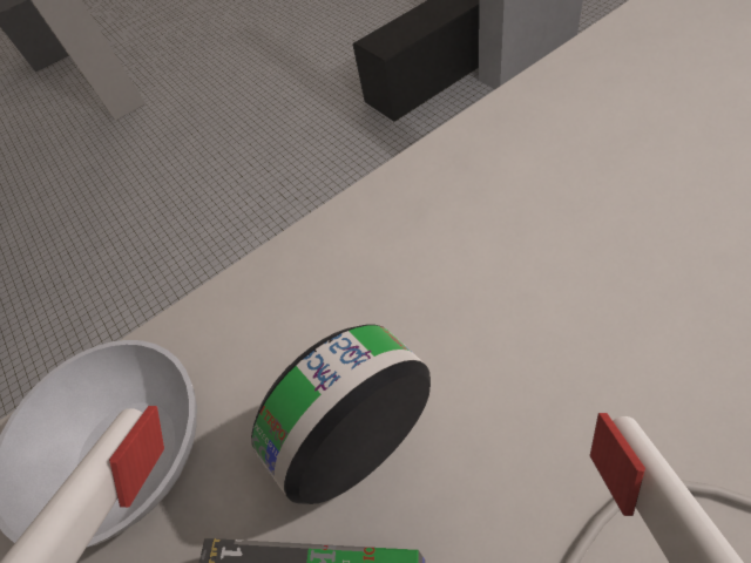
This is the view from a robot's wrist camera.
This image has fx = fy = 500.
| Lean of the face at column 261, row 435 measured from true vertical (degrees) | 35 |
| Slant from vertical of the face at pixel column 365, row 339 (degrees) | 54 |
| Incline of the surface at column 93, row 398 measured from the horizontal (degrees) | 45 |
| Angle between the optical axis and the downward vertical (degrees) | 36 |
